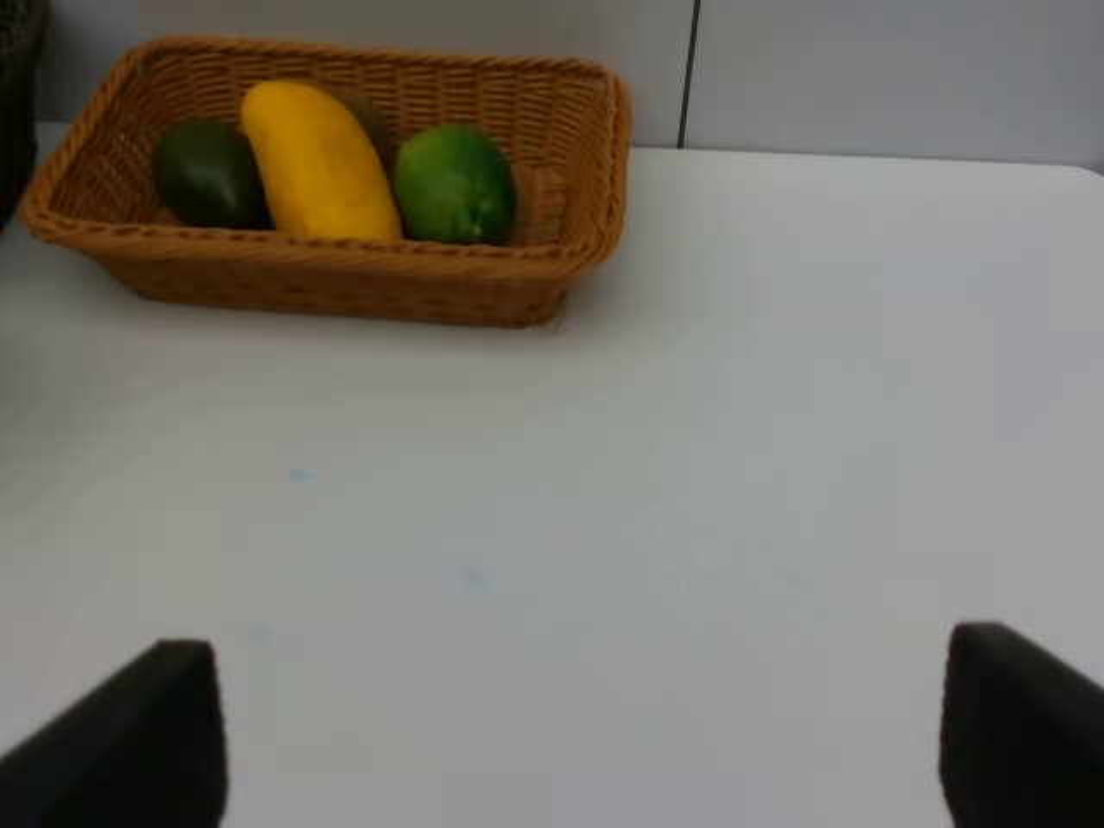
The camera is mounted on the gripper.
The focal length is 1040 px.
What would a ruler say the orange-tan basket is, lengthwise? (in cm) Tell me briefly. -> Roughly 28.5 centimeters.
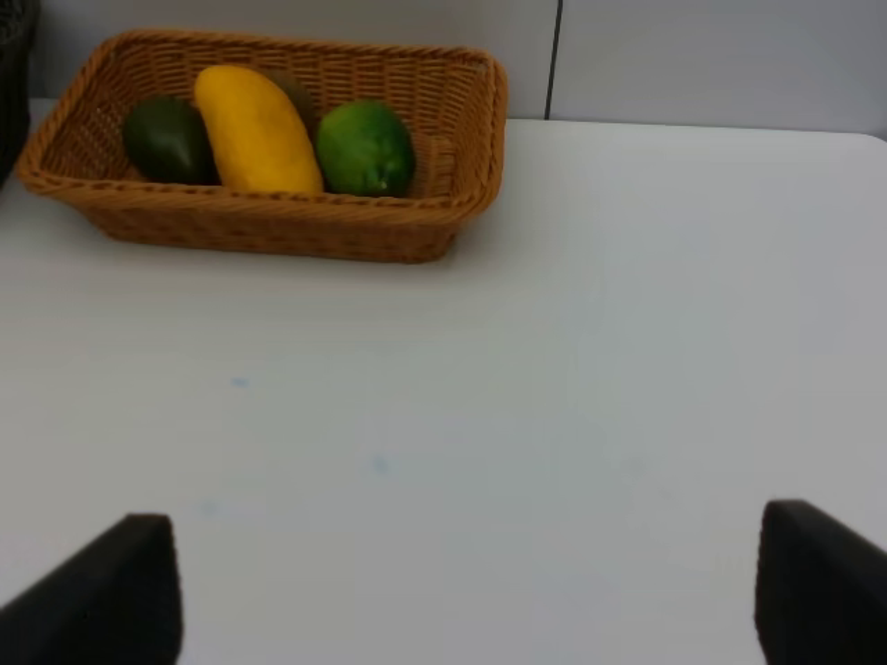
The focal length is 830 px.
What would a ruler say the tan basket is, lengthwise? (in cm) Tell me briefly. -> Roughly 28.5 centimeters.
